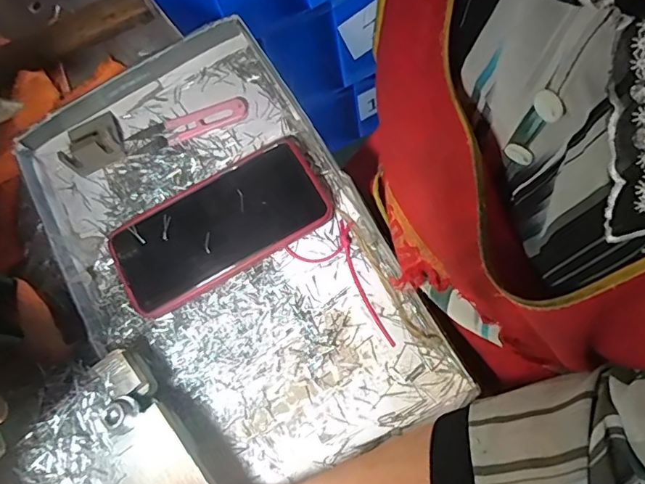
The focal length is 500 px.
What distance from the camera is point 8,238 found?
41.8 cm

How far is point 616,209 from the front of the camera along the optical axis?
5.91 inches

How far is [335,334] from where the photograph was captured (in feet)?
1.171

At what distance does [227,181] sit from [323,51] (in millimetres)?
504

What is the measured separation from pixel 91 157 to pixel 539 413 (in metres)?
0.370

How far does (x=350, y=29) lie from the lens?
789 mm

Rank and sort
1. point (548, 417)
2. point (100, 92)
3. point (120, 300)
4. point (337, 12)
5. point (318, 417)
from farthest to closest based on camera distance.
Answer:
point (337, 12)
point (100, 92)
point (120, 300)
point (318, 417)
point (548, 417)

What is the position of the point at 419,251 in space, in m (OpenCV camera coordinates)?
(0.061, 0.006, 0.313)

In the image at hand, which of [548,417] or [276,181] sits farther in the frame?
[276,181]

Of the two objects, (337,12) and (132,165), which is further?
(337,12)

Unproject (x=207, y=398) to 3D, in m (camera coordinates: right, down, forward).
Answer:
(-0.081, 0.110, 0.354)

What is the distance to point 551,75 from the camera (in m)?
0.175

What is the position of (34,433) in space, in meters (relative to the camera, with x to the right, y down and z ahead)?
(-0.166, 0.110, 0.293)

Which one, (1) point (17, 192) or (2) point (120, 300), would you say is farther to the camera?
(1) point (17, 192)

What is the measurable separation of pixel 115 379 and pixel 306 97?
2.246 feet

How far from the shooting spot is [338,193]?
392mm

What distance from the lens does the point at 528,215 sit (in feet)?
0.751

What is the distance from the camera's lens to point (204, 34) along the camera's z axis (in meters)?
0.417

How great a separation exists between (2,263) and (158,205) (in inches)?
5.28

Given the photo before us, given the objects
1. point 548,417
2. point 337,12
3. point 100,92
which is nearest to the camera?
point 548,417

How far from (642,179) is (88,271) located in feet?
1.226

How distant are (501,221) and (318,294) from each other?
160 mm

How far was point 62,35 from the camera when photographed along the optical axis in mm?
439
